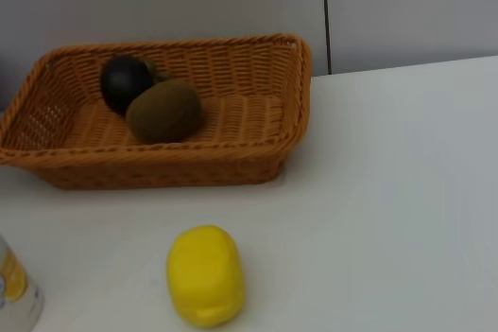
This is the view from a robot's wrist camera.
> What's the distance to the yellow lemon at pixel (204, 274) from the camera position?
I'd say 41 centimetres.
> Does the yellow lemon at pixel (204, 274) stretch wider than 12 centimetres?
no
